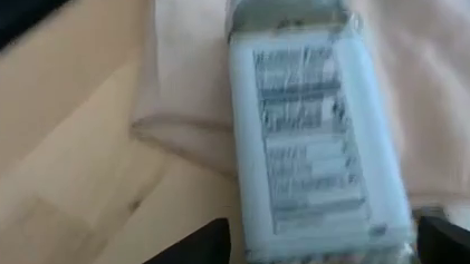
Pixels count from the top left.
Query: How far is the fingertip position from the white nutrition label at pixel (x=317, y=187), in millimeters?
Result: 26
